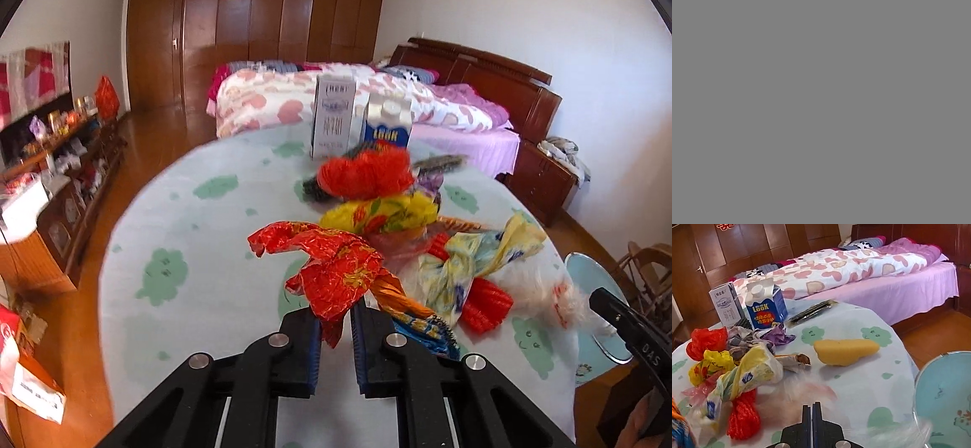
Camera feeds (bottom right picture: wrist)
How wide is the yellow sponge near 845,350, so I know how far to open the claw (metres)?
0.036 m.
Let me check the distance from the pale twisted bag near 748,375 to the yellow bag near 710,367. Give it in metres.
0.100 m.
Between the yellow sponge near 845,350 and the bed near 873,281, what's closest to the camera?
The yellow sponge.
What's the 3D distance the yellow sponge near 845,350 to the dark flat wrapper near 814,311 (metres)?
0.197 m.
